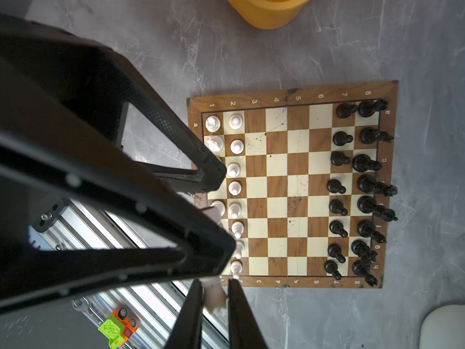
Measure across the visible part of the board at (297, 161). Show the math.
Actual span ≈ 23.9 cm
Opposite edges: (292, 89), (306, 287)
Span in pixels = √((306 − 292)² + (287 − 89)²) = 198 px
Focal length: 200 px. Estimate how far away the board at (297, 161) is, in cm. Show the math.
Distance from the camera = focal length × actual span / span in pixels = 200 × 23.9 / 198 = 24.1 cm
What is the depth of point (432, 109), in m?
0.237
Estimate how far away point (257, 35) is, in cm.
24.3
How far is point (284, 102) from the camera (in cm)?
23.7
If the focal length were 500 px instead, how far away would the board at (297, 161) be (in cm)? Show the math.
Distance from the camera = focal length × actual span / span in pixels = 500 × 23.9 / 198 = 60.4 cm
